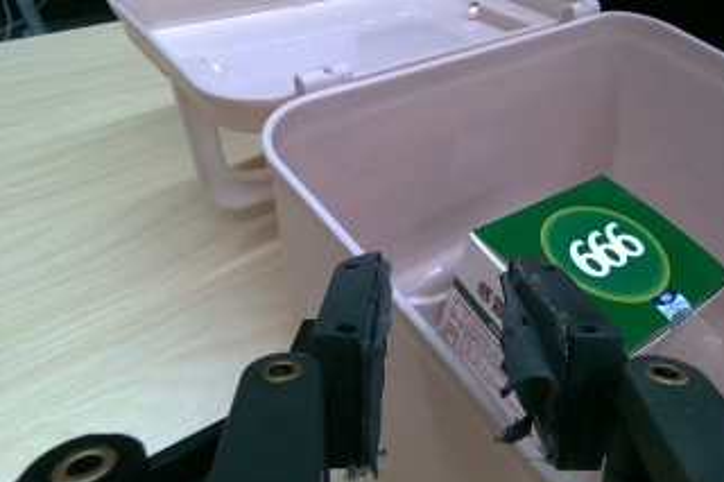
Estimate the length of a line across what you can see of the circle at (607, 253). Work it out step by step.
True size: about 5.3 cm
Endpoints: (561, 210), (654, 296)
Apparent size = sqrt((654 - 561)^2 + (296 - 210)^2) = 127 px
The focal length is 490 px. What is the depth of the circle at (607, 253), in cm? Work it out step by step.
Distance from the camera = focal length * true size / apparent size = 490 * 5.3 / 127 = 20.4 cm
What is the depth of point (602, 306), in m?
0.186
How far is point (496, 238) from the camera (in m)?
0.204
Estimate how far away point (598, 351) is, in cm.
7.4
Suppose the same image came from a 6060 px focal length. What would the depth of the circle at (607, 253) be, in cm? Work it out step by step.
Distance from the camera = focal length * true size / apparent size = 6060 * 5.3 / 127 = 252.9 cm
